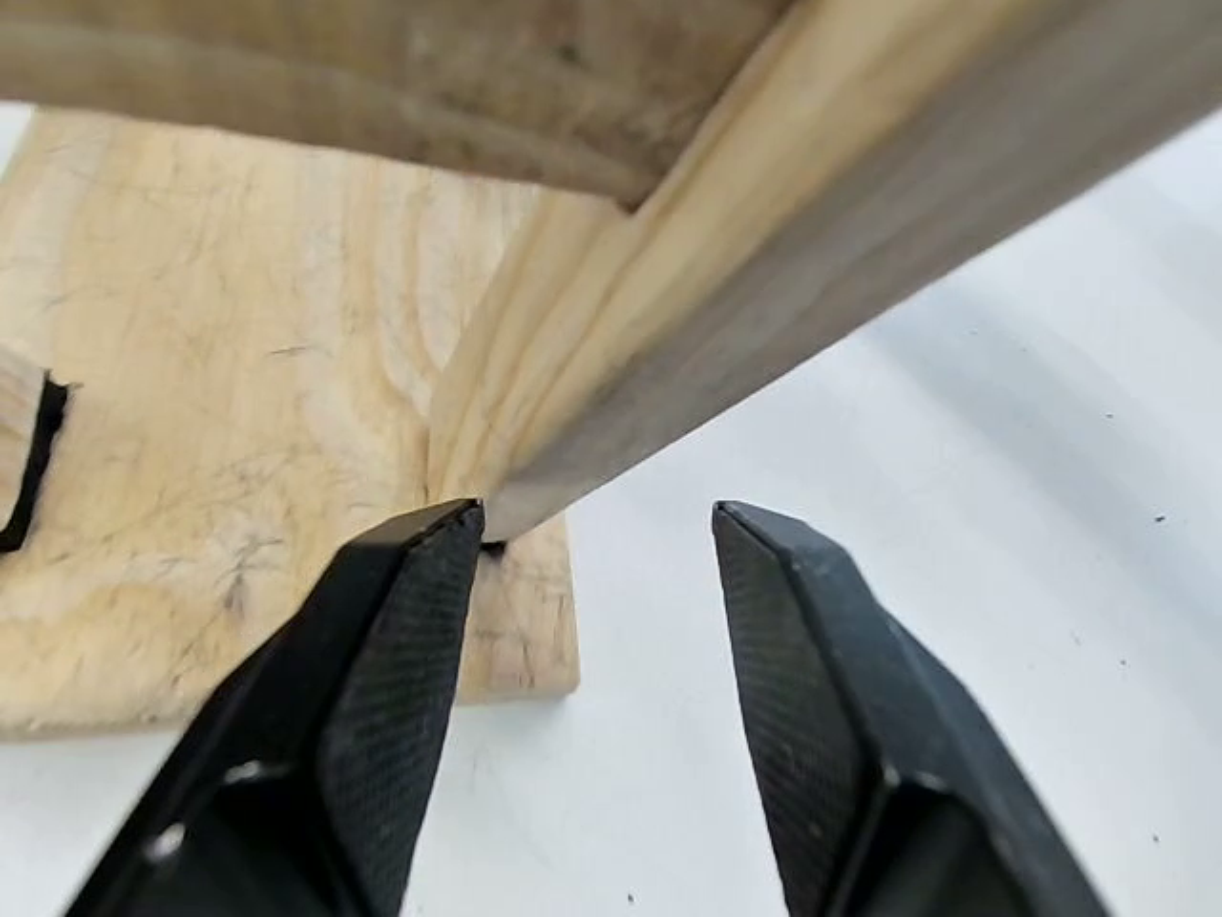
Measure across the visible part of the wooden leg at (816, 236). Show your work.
True size: about 2.5 cm
Edge pixels: (728, 92), (868, 320)
Apparent size = sqrt((868 - 728)^2 + (320 - 92)^2) = 268 px
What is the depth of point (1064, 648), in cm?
19.2
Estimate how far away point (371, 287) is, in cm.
15.9
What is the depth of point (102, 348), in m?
0.142
